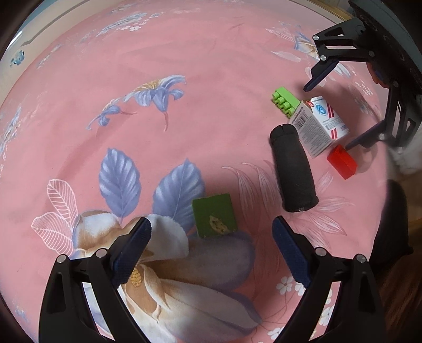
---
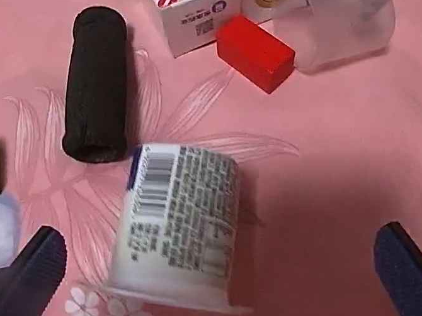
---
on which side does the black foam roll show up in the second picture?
left
